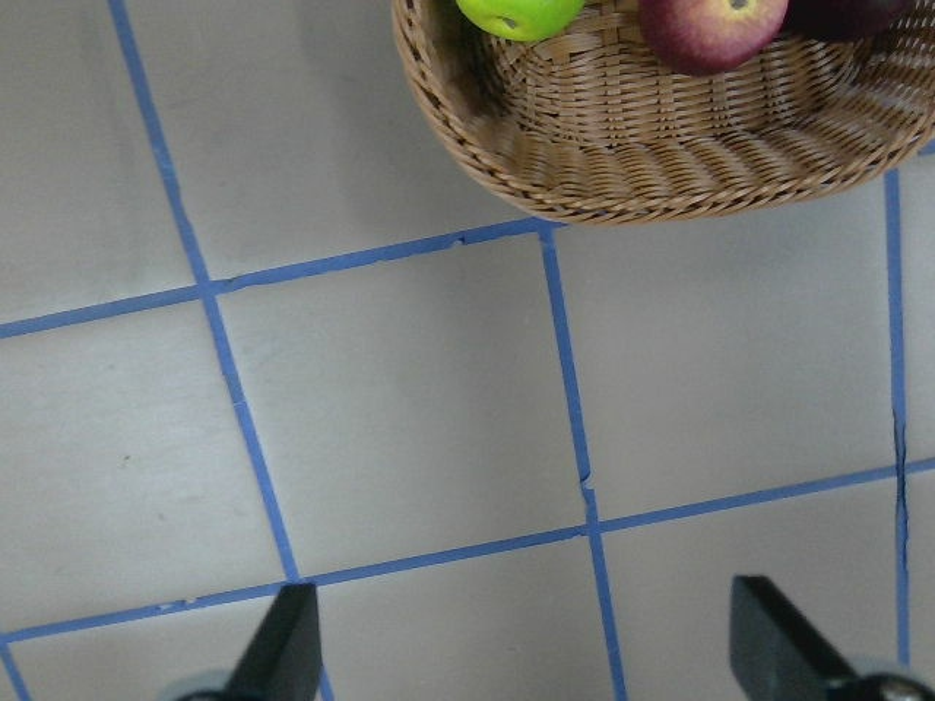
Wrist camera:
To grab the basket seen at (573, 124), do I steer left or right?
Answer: Right.
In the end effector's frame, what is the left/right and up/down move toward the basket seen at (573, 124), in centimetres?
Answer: 5.2cm right, 17.0cm up.
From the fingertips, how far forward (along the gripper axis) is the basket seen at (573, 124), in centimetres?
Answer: Roughly 29.0cm.
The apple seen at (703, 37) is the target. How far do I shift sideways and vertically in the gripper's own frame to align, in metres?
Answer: 0.111m right, 0.201m up.
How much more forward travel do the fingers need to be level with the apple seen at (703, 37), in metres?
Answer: Roughly 0.224m.
